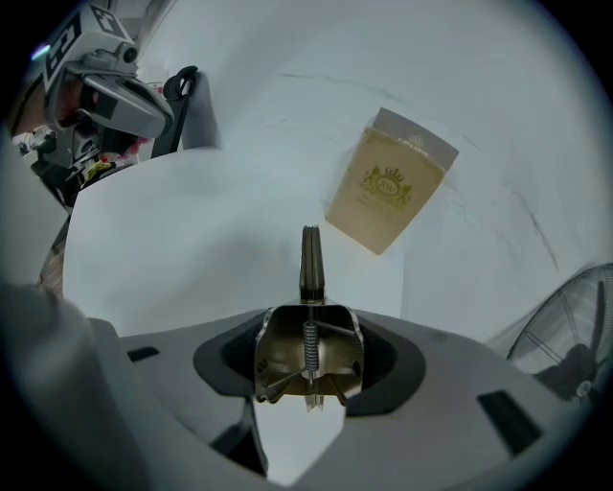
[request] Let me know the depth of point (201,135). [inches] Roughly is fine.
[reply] About 22 inches
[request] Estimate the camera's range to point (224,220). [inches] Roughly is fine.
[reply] About 11 inches
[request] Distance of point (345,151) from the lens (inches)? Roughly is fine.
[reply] About 12 inches
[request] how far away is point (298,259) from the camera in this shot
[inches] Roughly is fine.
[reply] About 11 inches
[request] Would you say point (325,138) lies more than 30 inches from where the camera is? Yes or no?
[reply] No
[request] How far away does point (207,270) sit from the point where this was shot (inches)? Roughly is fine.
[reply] About 8 inches
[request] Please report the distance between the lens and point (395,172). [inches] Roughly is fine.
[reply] About 9 inches
